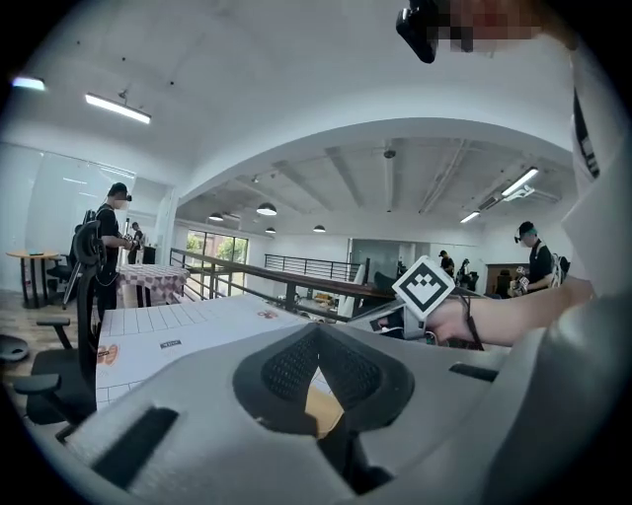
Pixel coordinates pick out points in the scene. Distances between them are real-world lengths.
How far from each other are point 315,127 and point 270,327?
1.528 metres

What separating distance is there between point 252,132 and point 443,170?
169.55 inches

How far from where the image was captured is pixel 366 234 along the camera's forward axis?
21.771 feet

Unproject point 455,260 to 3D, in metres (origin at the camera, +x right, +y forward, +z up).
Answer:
(6.108, 5.160, -0.404)

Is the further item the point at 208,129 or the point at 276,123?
the point at 208,129

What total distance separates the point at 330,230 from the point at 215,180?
574.2 centimetres

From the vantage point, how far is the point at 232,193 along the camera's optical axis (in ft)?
17.466

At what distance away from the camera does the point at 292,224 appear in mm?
7742

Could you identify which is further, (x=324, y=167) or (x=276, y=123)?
(x=324, y=167)

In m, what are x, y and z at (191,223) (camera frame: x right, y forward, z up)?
(-4.680, 4.569, 1.061)

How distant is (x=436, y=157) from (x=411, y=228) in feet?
12.697

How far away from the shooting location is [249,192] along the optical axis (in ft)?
17.477

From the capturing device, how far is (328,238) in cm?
713.4

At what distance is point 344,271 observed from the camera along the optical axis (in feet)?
22.925

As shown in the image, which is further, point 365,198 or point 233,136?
point 365,198

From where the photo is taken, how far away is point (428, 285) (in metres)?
0.180

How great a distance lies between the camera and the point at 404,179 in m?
3.840
